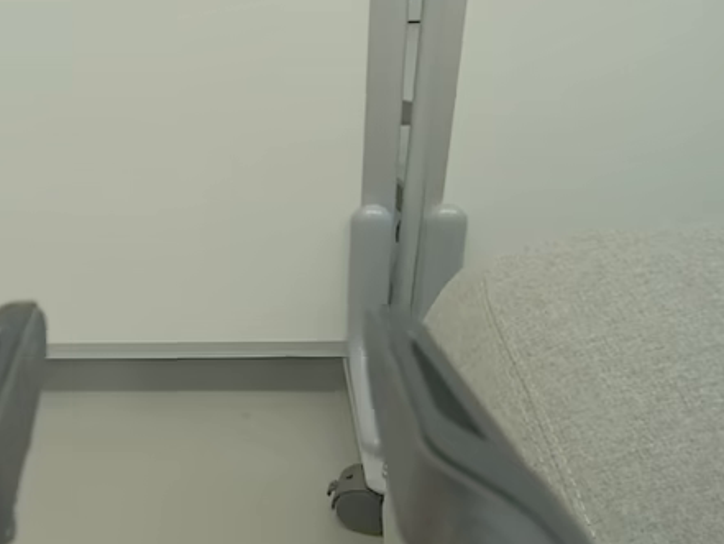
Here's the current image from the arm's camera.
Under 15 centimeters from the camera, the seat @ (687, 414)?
No.
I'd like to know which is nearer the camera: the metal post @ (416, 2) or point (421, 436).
Point (421, 436).
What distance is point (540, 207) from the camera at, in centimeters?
82.0 centimeters.
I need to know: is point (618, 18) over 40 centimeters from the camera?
Yes.
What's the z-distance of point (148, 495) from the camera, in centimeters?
75.6 centimeters.
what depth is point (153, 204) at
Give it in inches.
30.3 inches.
